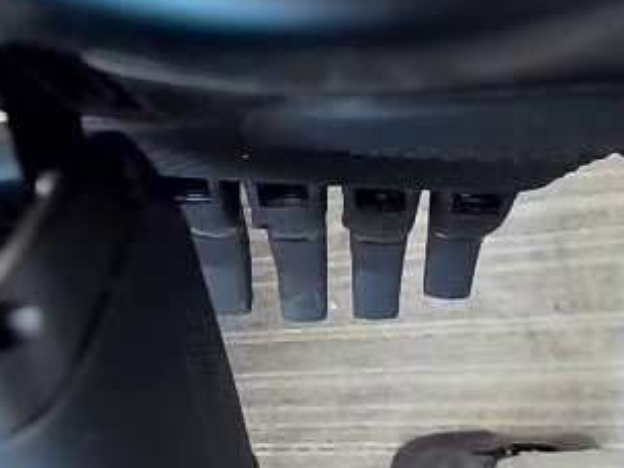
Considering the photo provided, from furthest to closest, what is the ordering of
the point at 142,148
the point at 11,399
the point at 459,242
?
1. the point at 459,242
2. the point at 142,148
3. the point at 11,399

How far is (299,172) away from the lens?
81 mm

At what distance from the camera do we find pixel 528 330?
0.618 metres

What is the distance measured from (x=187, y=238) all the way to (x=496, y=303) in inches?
23.91

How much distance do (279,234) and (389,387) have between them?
0.578m

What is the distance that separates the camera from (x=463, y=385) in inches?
25.41

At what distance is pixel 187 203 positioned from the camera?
0.389ft

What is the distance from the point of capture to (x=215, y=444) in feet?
0.213

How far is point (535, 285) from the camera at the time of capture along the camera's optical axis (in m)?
0.617

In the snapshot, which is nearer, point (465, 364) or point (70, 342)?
point (70, 342)

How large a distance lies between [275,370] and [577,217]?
391 mm

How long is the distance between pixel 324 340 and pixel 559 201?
0.308 m

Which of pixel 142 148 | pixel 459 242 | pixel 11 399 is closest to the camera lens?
pixel 11 399

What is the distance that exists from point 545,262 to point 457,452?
218 millimetres

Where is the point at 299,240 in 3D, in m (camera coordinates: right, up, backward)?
(-0.003, -0.002, -0.141)

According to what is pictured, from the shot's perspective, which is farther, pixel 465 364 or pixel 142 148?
pixel 465 364

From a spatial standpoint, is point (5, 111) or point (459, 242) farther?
point (459, 242)

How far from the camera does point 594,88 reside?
6.1 cm

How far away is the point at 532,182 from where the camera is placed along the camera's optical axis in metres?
0.085

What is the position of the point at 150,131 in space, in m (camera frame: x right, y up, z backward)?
(-0.017, 0.011, -0.069)

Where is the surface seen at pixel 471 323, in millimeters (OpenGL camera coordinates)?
(171, -97, -644)

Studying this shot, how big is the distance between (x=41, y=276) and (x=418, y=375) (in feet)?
2.145

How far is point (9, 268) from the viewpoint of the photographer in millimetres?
45
